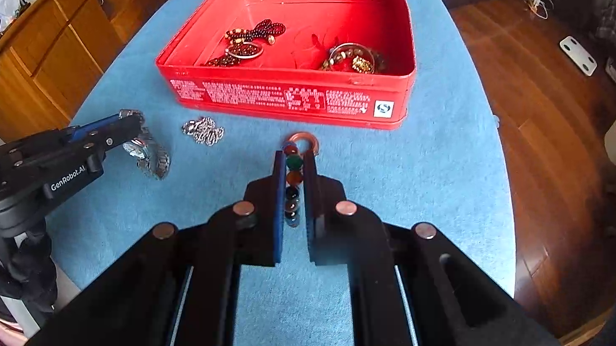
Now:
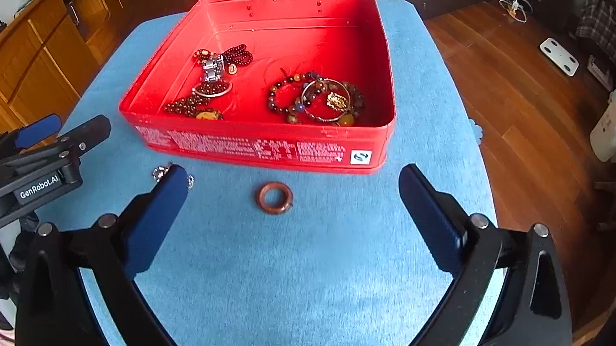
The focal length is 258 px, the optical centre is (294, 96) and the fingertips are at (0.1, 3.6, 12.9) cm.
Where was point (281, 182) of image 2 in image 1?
[308, 132]
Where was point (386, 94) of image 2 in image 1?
[407, 52]
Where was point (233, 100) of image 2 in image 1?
[265, 61]
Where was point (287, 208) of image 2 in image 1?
[313, 155]
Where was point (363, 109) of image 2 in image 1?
[386, 70]
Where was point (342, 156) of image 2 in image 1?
[367, 106]
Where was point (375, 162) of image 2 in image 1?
[397, 115]
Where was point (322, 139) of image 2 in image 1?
[349, 87]
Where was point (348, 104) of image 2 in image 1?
[372, 67]
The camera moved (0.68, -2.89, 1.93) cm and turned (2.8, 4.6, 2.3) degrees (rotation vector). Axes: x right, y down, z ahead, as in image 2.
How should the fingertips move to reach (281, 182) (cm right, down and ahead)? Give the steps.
Match in image 1: (308, 132)
Lens distortion: too large to triangulate
Depth by eye: about 20.7 cm
Right of the camera: about -1.1 cm
Down from the camera: about 7.2 cm
From the fingertips = (right, down, depth) - fingertips = (-1.1, 7.2, 20.7) - (0.1, 3.6, 12.9) = (-1.2, 3.6, 7.8) cm
Between the fingers? no
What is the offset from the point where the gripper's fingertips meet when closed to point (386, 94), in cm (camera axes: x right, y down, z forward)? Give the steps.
Match in image 1: (407, 52)
Lens distortion: too large to triangulate
Depth by eye: about 20.6 cm
Right of the camera: about 7.7 cm
Down from the camera: about -0.2 cm
From the fingertips = (right, down, depth) - fingertips = (7.7, -0.2, 20.6) - (0.1, 3.6, 12.9) = (7.6, -3.8, 7.7) cm
Between the fingers? no
